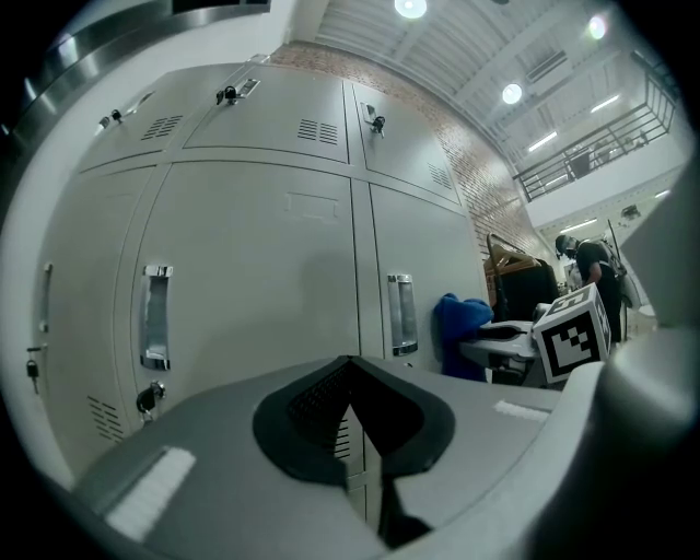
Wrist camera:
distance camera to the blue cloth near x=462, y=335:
0.199 m
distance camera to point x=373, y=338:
0.189 m
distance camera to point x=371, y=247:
0.213 m
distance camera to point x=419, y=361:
0.206 m
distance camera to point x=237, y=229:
0.156 m
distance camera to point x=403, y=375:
0.076 m
